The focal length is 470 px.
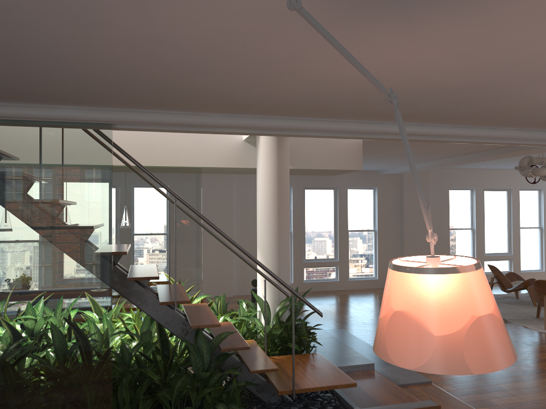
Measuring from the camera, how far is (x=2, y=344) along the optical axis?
8.47ft

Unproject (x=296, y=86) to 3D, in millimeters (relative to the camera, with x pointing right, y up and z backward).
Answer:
(108, 552, -2211)

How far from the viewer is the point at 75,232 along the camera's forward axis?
8.82 ft

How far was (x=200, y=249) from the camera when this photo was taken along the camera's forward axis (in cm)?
533

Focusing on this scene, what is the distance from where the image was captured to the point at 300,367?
3728 millimetres

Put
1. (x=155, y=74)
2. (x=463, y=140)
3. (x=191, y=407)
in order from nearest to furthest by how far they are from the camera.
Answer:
1. (x=155, y=74)
2. (x=191, y=407)
3. (x=463, y=140)

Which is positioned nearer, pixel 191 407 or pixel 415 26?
pixel 415 26

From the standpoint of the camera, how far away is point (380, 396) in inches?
146

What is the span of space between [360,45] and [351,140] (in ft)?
13.3

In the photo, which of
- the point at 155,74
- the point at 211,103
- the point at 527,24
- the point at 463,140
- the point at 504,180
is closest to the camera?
the point at 527,24

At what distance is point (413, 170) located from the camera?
1175mm

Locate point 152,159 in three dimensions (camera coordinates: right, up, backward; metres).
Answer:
(-1.29, 0.48, -5.07)

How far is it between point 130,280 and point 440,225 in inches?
384

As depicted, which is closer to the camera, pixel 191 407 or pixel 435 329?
pixel 435 329

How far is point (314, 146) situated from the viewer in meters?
5.55

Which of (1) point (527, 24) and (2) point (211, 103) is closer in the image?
(1) point (527, 24)

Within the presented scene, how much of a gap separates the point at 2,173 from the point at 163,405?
5.71ft

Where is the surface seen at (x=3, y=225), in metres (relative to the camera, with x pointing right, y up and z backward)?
(-1.48, -0.11, -2.60)

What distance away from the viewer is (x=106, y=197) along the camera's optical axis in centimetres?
273

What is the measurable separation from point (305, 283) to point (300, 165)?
5459 millimetres

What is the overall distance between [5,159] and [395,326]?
7.70 feet

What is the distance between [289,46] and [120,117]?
4.45 ft

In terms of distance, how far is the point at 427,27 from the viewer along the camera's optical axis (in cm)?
152
